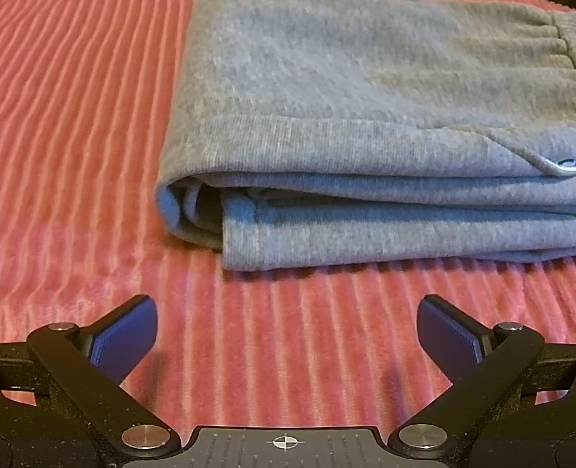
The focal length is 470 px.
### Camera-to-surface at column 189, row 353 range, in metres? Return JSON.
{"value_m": 0.185}

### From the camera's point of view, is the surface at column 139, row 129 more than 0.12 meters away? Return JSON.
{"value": true}

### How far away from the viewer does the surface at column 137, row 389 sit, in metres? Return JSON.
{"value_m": 0.172}

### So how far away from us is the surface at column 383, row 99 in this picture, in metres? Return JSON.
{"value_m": 0.233}

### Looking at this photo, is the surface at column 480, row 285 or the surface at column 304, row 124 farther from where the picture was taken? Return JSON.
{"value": "surface at column 480, row 285"}

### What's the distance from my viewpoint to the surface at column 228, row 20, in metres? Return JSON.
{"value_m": 0.245}

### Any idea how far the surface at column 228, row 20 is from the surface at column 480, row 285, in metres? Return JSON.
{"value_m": 0.200}

